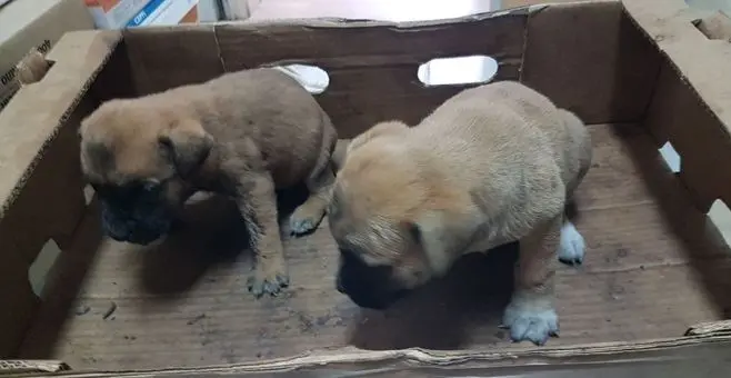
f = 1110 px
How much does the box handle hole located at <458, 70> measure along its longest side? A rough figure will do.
The estimate for the length of the box handle hole located at <458, 70> is 0.1 metres.
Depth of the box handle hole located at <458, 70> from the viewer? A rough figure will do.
In camera coordinates, the box handle hole located at <458, 70> has a depth of 1.4 metres.
